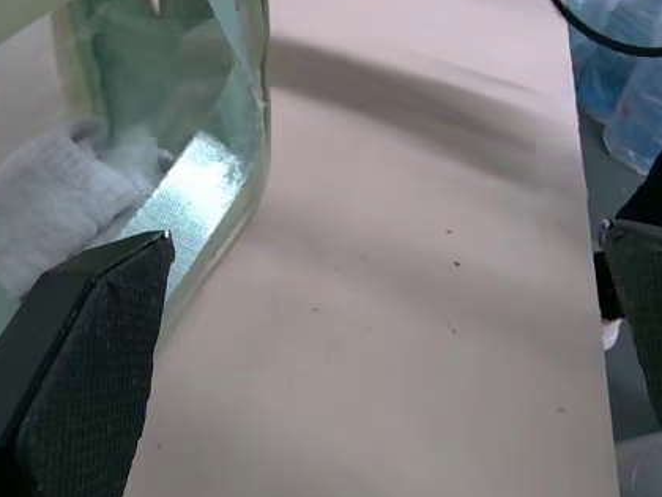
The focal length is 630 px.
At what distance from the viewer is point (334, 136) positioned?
35.2cm

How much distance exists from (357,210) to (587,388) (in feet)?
0.426

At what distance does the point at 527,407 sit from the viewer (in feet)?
0.762

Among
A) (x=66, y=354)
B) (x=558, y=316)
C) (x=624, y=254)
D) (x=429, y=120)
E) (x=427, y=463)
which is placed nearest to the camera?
(x=66, y=354)

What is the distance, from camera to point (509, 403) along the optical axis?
233 mm

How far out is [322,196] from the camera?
310 mm

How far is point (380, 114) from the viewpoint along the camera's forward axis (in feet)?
1.234

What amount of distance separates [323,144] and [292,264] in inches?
3.86

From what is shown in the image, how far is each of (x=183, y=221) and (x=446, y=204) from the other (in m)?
0.147

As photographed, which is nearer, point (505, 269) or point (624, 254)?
point (624, 254)

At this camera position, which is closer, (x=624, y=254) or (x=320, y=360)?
(x=624, y=254)

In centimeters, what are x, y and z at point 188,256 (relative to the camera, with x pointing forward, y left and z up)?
(22.6, 5.1, -0.3)

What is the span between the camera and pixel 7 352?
6.6 cm

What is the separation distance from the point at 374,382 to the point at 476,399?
38 mm

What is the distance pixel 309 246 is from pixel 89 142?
103 mm

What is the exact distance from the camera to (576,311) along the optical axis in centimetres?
27.3

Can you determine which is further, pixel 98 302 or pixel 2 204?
pixel 2 204

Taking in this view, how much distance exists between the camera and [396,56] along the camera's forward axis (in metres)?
0.437

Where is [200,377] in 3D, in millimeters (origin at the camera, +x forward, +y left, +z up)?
(226, 46, -46)

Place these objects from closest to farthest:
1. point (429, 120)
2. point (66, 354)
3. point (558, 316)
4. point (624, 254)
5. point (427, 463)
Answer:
point (66, 354), point (624, 254), point (427, 463), point (558, 316), point (429, 120)

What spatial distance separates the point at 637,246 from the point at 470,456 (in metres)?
0.143

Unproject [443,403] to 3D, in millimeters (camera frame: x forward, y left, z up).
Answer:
(229, -41, -56)

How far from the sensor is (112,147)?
252 mm
